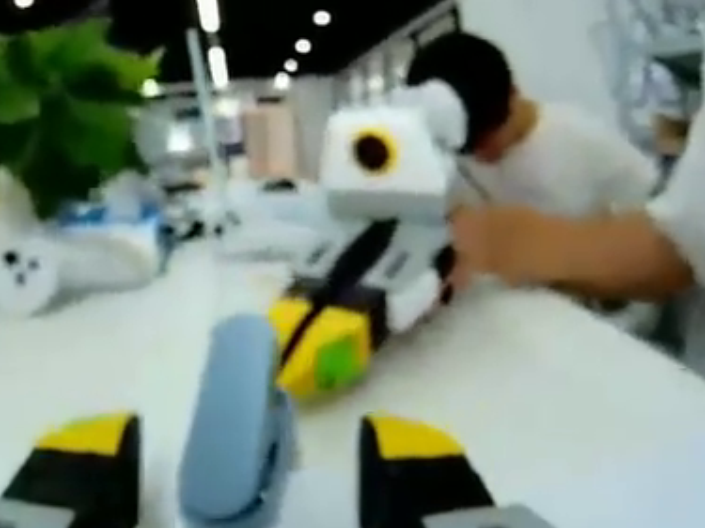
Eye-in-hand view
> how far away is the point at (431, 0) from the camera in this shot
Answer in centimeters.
Close to 400.0 cm.
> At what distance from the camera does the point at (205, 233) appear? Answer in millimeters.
Approximately 501 mm.
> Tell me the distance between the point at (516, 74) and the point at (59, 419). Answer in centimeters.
Roughly 277.1 cm.
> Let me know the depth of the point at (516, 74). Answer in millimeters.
That's 2263 mm.
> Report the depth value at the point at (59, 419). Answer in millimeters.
It's about 134 mm away.
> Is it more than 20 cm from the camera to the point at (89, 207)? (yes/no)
yes
